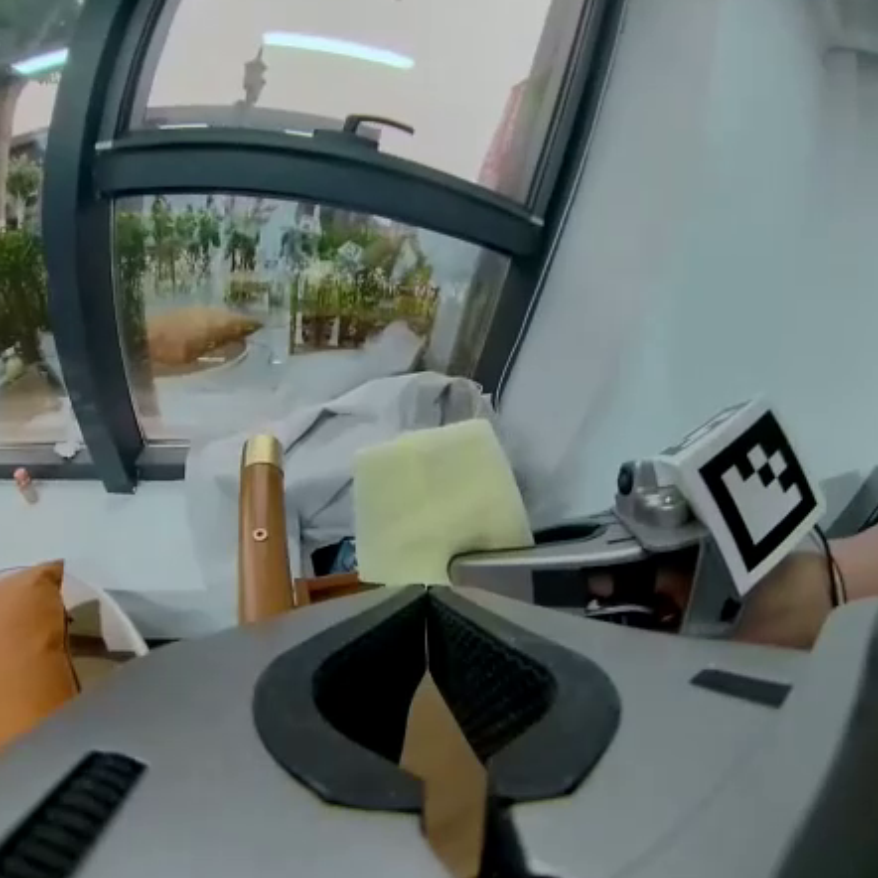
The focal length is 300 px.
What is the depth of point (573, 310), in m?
0.537
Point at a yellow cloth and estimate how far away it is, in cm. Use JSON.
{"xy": [438, 495], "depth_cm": 15.7}
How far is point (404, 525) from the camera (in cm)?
15.6
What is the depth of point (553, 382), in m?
0.597
